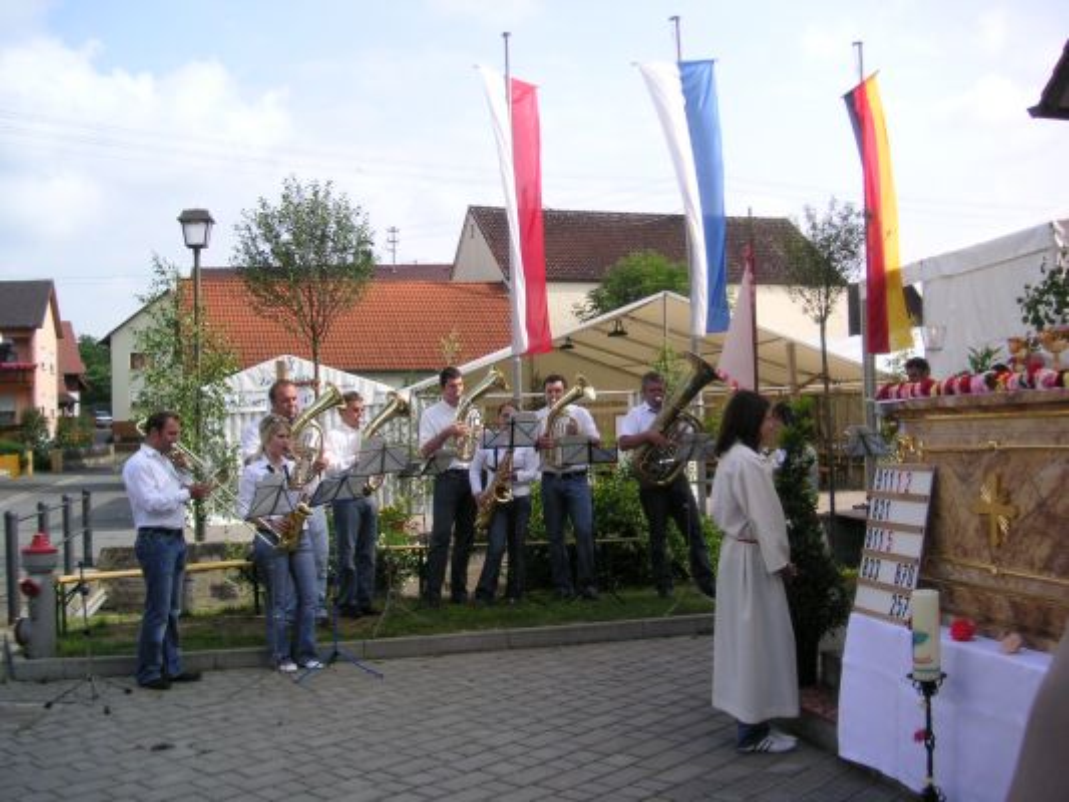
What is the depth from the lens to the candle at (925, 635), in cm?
447.3
